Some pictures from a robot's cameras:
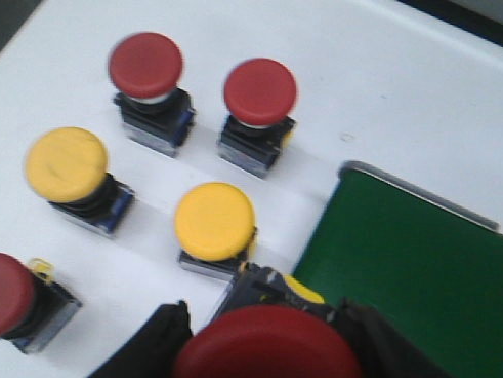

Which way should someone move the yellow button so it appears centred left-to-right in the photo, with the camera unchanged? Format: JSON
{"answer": "right"}
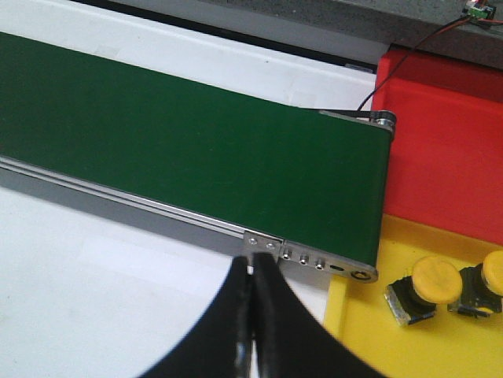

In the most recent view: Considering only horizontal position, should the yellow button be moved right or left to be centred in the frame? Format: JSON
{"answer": "left"}
